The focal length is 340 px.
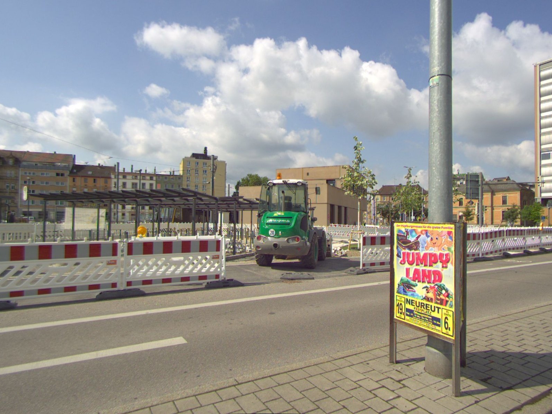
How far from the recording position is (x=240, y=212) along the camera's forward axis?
111 ft

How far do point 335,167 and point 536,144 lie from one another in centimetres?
6942

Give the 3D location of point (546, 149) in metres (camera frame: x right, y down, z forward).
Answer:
(62.37, -12.72, 79.89)

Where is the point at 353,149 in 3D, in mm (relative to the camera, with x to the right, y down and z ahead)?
(4227, -3025, 18779)

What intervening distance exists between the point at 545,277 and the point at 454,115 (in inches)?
319

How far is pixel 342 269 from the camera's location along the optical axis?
9971 mm

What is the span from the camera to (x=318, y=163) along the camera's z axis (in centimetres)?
4026

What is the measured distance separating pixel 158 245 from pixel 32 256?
2.18 meters

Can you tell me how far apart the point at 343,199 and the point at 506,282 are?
29790 mm

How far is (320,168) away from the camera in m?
40.2

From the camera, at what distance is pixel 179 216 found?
32.0 metres

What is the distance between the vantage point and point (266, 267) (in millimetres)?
10013

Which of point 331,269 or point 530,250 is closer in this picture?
point 331,269

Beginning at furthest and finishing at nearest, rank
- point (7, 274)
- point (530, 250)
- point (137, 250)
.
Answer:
point (530, 250), point (7, 274), point (137, 250)

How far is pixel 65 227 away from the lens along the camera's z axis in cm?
1811

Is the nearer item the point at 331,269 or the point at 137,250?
the point at 137,250

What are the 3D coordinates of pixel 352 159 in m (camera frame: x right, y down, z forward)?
(4.18, -2.51, 18.79)

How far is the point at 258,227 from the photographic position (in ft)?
33.4

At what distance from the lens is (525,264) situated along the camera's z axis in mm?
11239

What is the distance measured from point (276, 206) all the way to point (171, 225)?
17802mm

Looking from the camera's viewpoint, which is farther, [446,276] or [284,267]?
[284,267]

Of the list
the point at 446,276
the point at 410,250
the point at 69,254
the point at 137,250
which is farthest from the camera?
the point at 446,276

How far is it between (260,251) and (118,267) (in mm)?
4115
